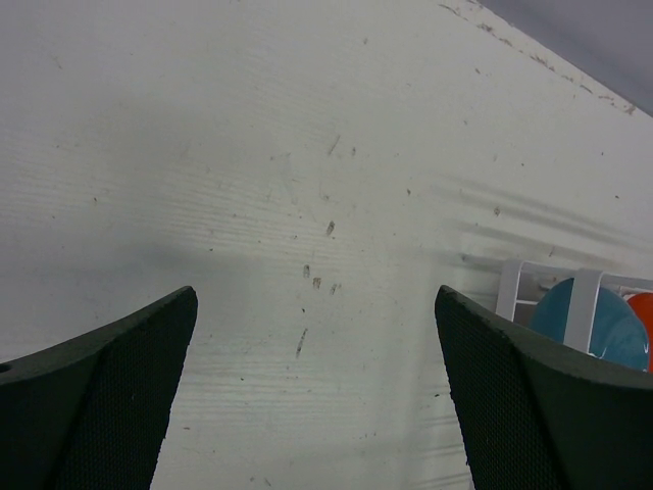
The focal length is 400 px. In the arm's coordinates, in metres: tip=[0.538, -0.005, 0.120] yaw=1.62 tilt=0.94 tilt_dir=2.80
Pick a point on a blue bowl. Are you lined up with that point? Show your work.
Blue bowl: pixel (619, 339)
Spot straight below the gripper: (237, 288)
Gap right in the image ~ 0.253 m
Gap up in the image ~ -0.040 m
Image right, in the arm's axes = (cos(yaw), sin(yaw)) = (cos(1.62), sin(1.62)) = (-0.049, 0.999)
Image up, in the arm's axes = (-sin(yaw), cos(yaw)) = (-0.999, -0.049)
Move = gap right * image right + gap up * image up = 0.253 * (-0.049, 0.999) + (-0.040) * (-0.999, -0.049) = (0.028, 0.255) m
New position = tip + move = (0.538, -0.005) + (0.028, 0.255) = (0.566, 0.250) m
Distance to move = sqrt(0.028**2 + 0.255**2) = 0.257 m
Lined up (within 0.02 m)? 0.257 >= 0.02, so no
